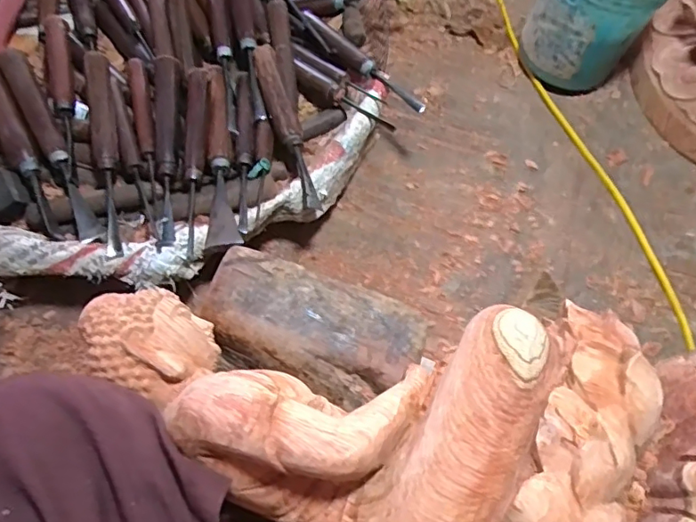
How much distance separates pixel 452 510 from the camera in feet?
0.857

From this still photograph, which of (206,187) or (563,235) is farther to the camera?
(563,235)

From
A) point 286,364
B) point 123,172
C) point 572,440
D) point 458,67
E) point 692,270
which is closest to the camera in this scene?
point 572,440

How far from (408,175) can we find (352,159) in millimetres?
83

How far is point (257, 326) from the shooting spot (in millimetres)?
402

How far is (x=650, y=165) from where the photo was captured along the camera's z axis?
0.586 metres

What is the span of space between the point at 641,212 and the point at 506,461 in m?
0.410

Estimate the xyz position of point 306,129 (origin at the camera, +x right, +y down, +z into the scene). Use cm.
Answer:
(-4.1, -12.9, 54.7)

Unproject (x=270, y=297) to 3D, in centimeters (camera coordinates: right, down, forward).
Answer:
(-5.7, 2.7, 41.1)

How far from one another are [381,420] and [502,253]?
302 millimetres

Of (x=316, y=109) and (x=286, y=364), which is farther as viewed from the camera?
(x=316, y=109)

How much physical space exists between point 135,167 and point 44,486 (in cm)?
30.3

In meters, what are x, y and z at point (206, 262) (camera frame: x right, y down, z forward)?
(-0.122, 0.001, 0.481)

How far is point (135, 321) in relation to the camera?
1.150ft

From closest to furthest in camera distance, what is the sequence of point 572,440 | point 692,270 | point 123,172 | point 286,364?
point 572,440
point 286,364
point 123,172
point 692,270

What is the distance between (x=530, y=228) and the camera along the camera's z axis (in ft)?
1.806

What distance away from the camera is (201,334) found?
356mm

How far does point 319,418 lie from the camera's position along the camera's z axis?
28.2 cm

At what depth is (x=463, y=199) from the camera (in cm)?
56.7

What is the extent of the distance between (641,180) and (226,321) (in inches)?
17.70

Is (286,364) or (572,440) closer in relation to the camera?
(572,440)

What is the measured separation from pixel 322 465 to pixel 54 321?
36.0 centimetres

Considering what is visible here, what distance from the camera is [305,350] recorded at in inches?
15.77
